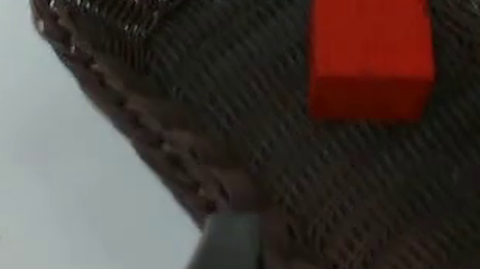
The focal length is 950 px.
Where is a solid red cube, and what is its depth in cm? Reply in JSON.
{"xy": [370, 22], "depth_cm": 40.3}
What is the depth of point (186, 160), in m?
0.378
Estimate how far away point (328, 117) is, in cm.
43.2
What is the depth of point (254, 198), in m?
0.403
